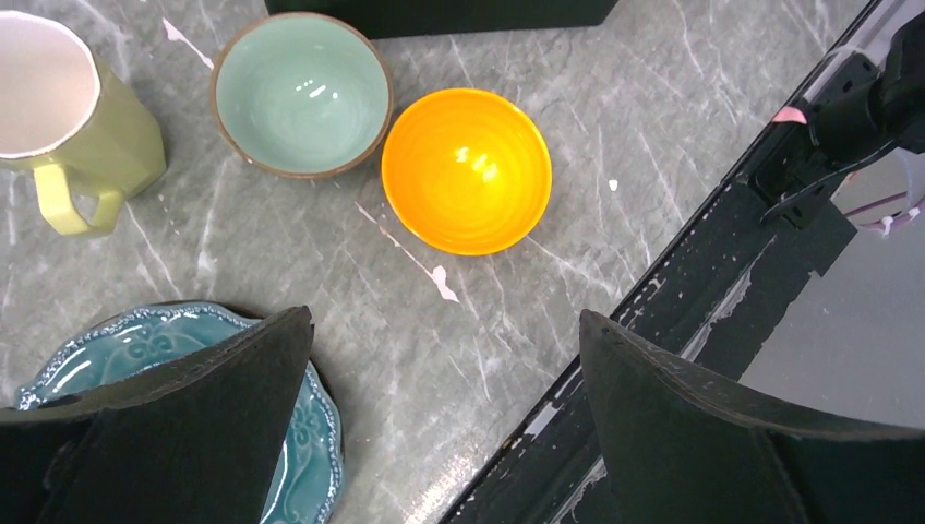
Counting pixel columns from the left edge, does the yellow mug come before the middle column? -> Yes.
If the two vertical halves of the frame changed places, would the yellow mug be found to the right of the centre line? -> Yes.
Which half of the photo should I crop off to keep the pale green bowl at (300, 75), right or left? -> Right.
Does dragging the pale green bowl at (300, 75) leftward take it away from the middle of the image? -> Yes.
